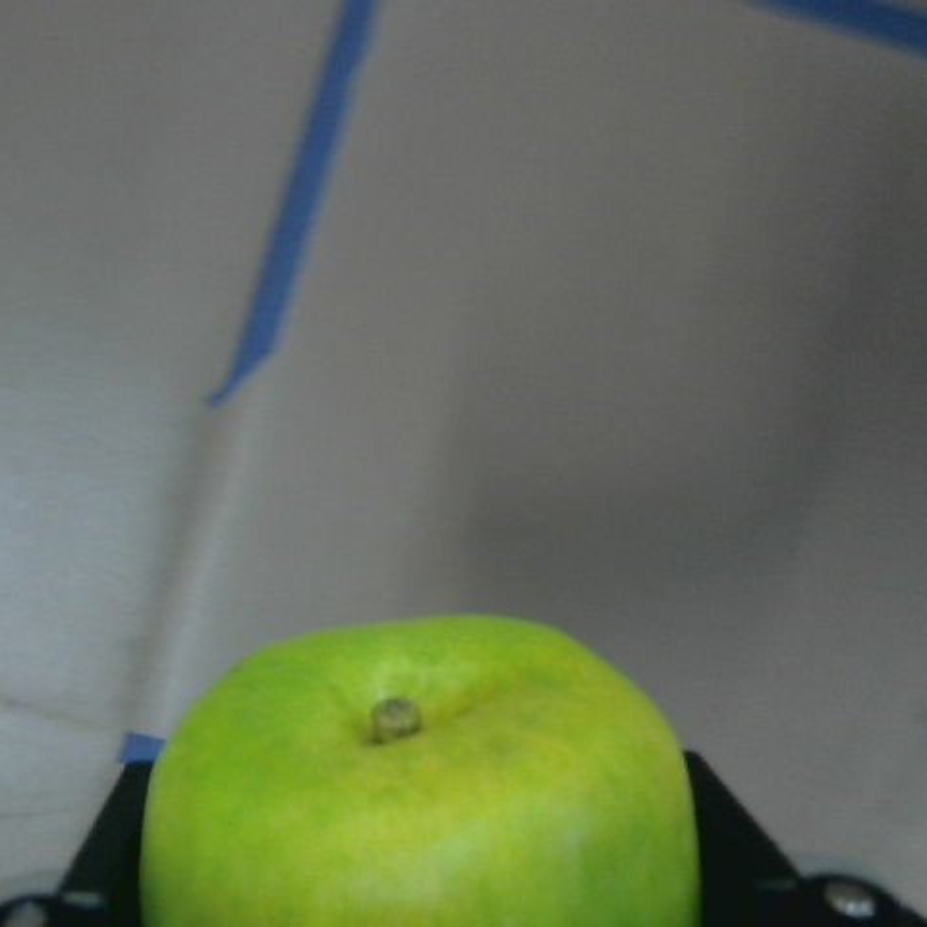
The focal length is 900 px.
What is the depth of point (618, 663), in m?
0.246
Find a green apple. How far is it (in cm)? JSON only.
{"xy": [445, 771], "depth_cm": 12.4}
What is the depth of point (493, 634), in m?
0.154
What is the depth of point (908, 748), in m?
0.247
